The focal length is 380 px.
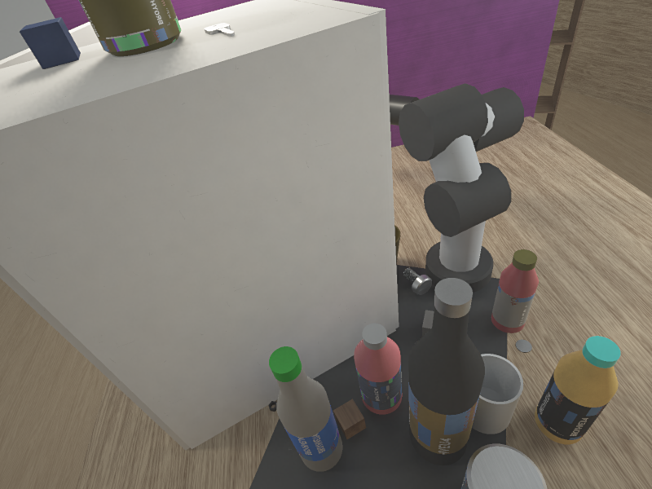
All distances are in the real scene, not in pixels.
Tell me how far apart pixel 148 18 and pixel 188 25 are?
9.7 centimetres

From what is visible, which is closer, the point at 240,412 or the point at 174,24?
the point at 174,24

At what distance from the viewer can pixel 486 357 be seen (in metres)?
0.497

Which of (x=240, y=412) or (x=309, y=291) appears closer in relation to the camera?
(x=309, y=291)

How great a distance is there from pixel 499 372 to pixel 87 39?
2.489 ft

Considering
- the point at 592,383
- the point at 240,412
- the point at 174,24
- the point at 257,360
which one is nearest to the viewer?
the point at 174,24

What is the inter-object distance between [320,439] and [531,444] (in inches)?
11.00

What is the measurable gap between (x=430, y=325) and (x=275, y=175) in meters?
0.375

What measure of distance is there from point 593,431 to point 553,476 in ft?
0.280

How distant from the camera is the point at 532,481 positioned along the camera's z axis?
1.210 ft

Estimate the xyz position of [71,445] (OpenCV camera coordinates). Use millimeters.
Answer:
(-963, 760, 1426)

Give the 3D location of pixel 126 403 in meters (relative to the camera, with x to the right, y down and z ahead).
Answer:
(-0.330, 0.263, 0.624)

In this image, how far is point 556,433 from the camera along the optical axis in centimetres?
47.6

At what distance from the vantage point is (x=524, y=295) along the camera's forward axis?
54.7 cm

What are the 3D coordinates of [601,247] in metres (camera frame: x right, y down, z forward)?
(0.520, 0.005, 0.713)

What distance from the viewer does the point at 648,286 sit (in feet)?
2.085

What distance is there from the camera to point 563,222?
0.776m

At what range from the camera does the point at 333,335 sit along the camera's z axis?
0.566m

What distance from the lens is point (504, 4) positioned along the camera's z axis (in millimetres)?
913

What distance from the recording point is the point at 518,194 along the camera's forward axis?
0.865 meters

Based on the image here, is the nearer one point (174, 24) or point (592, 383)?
point (174, 24)

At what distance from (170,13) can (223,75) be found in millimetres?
124

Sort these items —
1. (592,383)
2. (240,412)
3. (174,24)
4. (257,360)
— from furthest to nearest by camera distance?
1. (240,412)
2. (257,360)
3. (592,383)
4. (174,24)
